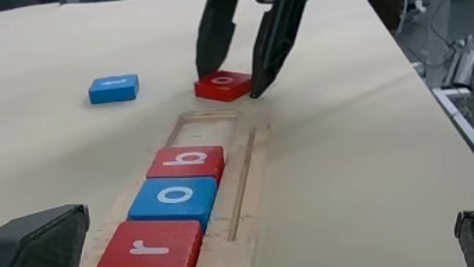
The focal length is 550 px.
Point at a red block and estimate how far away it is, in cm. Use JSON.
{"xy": [149, 253], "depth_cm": 18.0}
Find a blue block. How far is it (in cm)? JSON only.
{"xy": [166, 198], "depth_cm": 21.3}
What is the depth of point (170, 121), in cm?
32.6
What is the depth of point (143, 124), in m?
0.33
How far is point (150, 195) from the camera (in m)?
0.22
